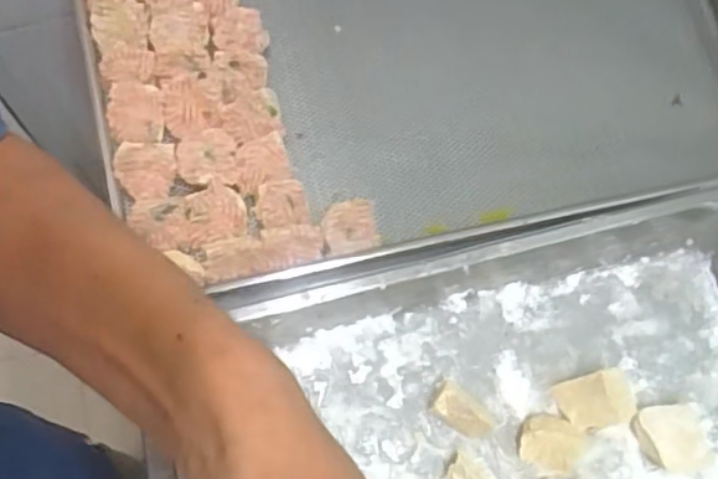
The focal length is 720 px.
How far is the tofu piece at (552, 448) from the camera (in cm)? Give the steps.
Edges: (517, 444), (586, 444)
Real size ≈ 5.7 cm
Apparent size = 586 - 517 = 69 px
Depth = focal length * real size / apparent size = 720 * 5.7 / 69 = 59.5 cm
